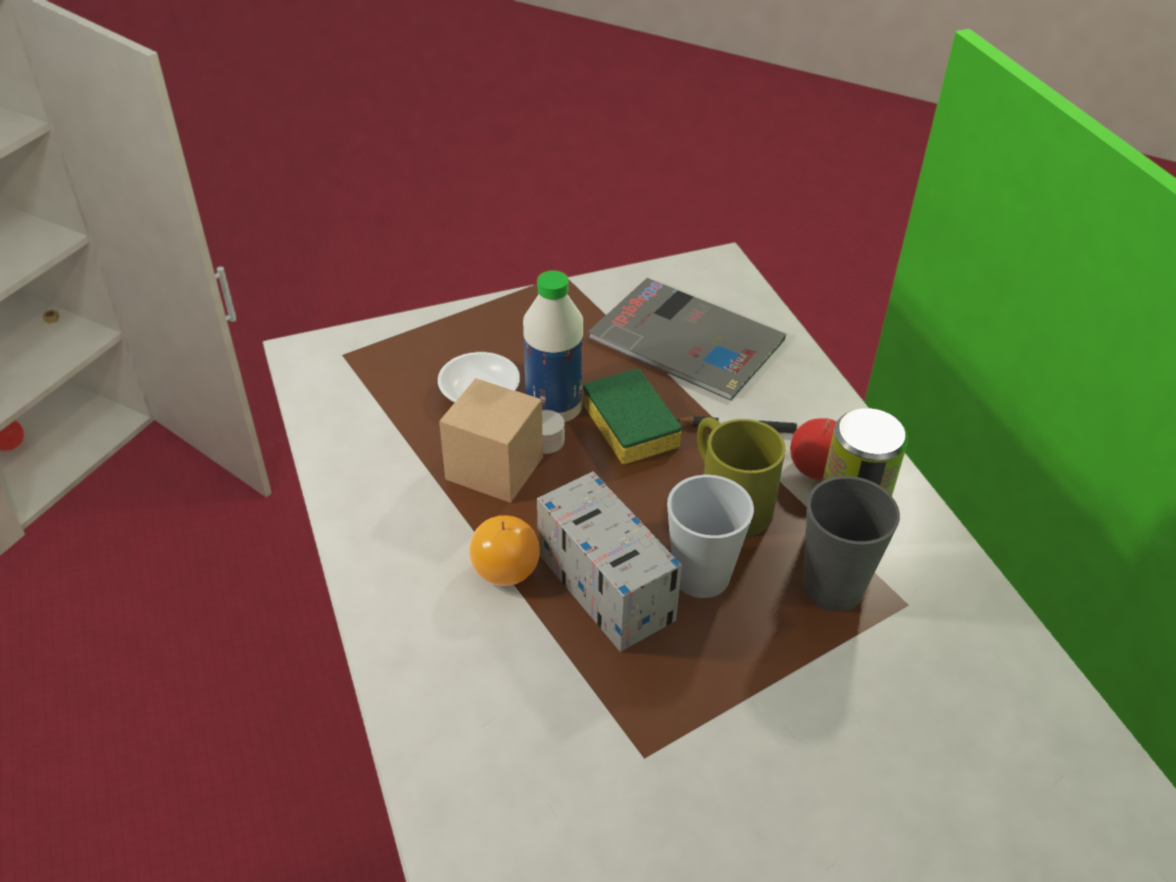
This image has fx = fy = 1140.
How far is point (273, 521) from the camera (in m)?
2.207
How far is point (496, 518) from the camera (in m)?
1.040
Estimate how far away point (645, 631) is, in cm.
100.7
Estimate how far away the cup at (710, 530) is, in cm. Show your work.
Physical size ≈ 11.1 cm
Opposite edges: (710, 475), (710, 597)
Apparent size = 597 - 475 = 122 px
Depth = focal length × physical size / apparent size = 1140 × 11.1 / 122 = 103.7 cm
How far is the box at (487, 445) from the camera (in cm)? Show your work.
Physical size ≈ 10.4 cm
Opposite edges: (473, 488), (508, 389)
Apparent size = √((508 - 473)² + (488 - 389)²) = 105 px
Depth = focal length × physical size / apparent size = 1140 × 10.4 / 105 = 112.9 cm
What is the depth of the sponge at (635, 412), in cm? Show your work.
Physical size ≈ 7.3 cm
Opposite edges: (603, 433), (659, 397)
Apparent size = √((659 - 603)² + (433 - 397)²) = 67 px
Depth = focal length × physical size / apparent size = 1140 × 7.3 / 67 = 124.2 cm
